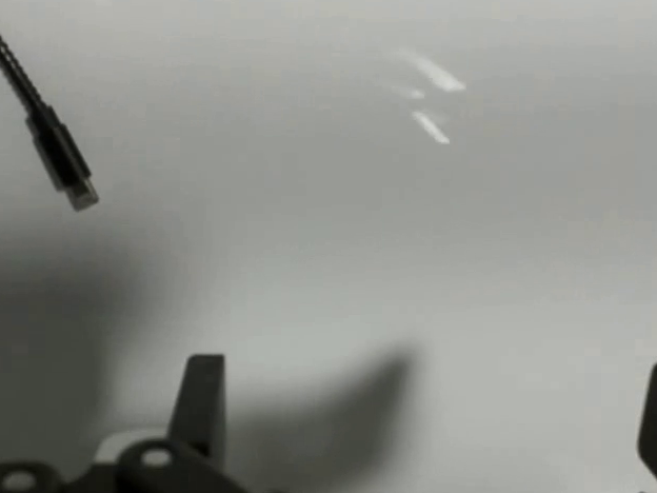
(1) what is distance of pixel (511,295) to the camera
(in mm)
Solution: 236
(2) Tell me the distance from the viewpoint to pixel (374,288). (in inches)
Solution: 8.9
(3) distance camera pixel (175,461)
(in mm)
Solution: 112
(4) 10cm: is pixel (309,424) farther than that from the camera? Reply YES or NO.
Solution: YES
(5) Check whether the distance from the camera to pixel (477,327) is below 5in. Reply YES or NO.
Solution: NO
